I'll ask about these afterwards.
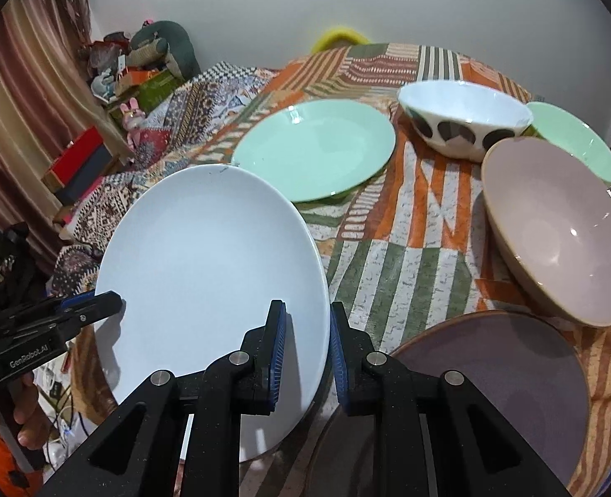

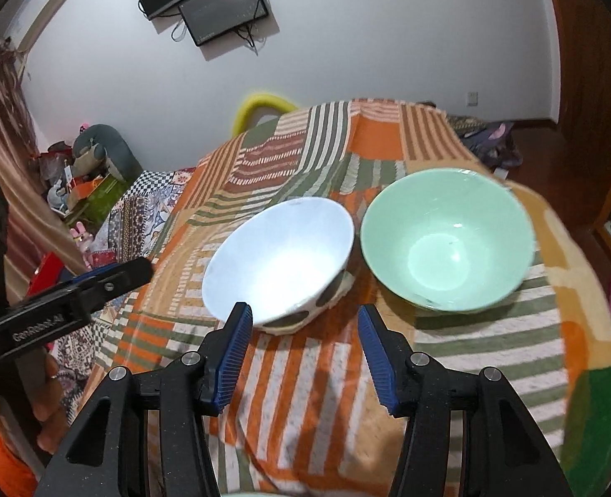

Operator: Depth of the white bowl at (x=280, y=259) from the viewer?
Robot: 263 millimeters.
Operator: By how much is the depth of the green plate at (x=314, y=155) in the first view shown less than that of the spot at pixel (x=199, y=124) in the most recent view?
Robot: 1023 millimeters.
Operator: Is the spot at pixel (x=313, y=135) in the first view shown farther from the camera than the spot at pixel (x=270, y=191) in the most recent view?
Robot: Nope.
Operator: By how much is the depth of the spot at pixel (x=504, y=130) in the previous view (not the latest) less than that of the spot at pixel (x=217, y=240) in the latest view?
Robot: 219 millimeters.
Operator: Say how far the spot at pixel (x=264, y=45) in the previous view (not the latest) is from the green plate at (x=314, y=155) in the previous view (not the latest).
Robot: 1398 millimeters.
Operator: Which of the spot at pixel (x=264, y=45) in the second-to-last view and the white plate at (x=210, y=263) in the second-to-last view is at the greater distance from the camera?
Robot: The spot at pixel (x=264, y=45) in the second-to-last view.
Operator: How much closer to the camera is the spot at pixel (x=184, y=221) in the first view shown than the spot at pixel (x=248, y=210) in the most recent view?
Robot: 261 millimeters.
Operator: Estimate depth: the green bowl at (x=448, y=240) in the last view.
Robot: 220 millimeters.
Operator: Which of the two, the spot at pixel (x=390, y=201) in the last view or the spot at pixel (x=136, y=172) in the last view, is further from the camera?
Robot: The spot at pixel (x=136, y=172) in the last view.
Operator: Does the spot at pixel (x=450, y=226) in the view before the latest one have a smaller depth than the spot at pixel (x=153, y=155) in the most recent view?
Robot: Yep.
